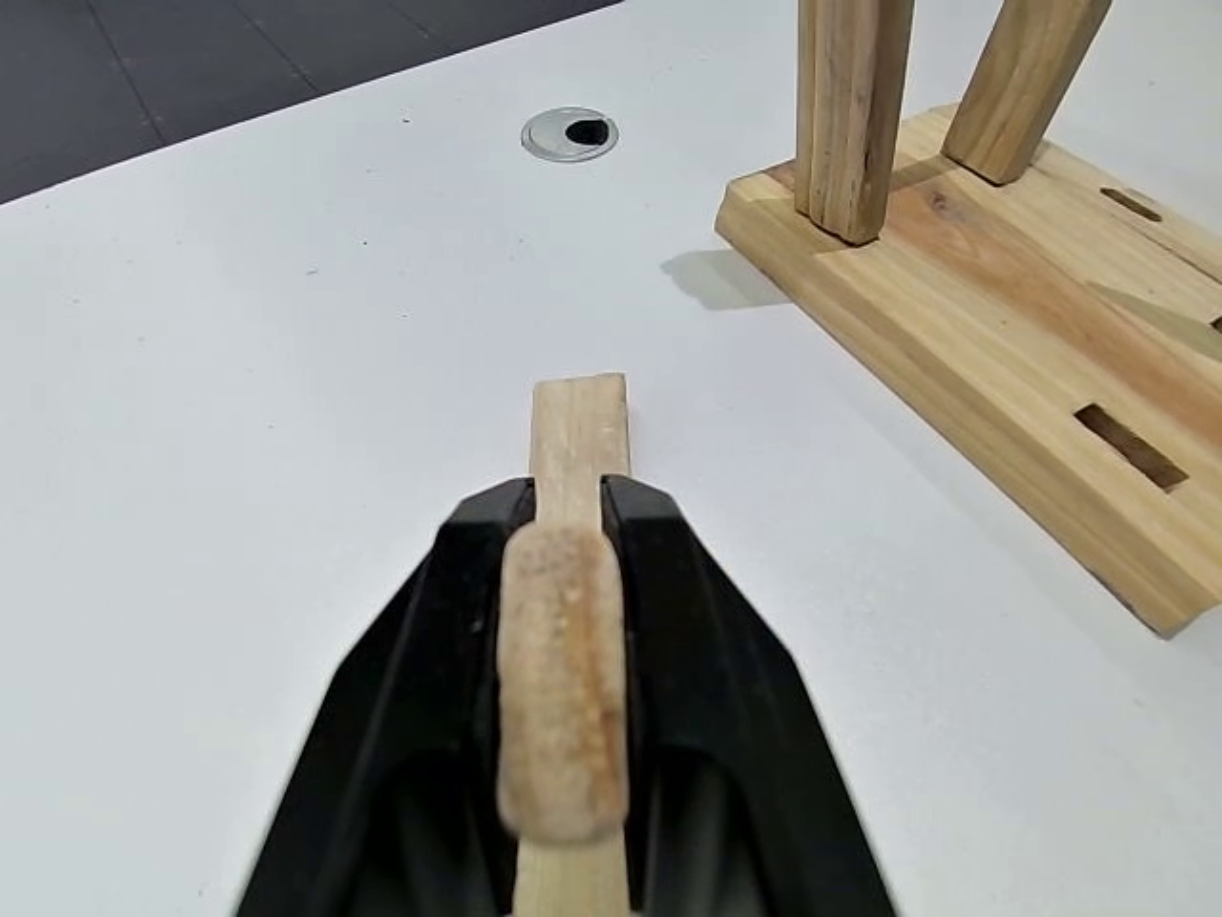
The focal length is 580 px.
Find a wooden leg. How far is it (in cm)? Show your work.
Pixel: (1037, 46)
Opposite edges: (982, 55), (1062, 96)
Span in pixels = √((1062 - 982)² + (96 - 55)²) = 90 px
Real span ≈ 4.0 cm
Distance from the camera = focal length · real span / span in pixels = 580 · 4.0 / 90 = 25.8 cm
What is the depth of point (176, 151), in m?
0.333
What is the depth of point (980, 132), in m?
0.272
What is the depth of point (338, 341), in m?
0.253
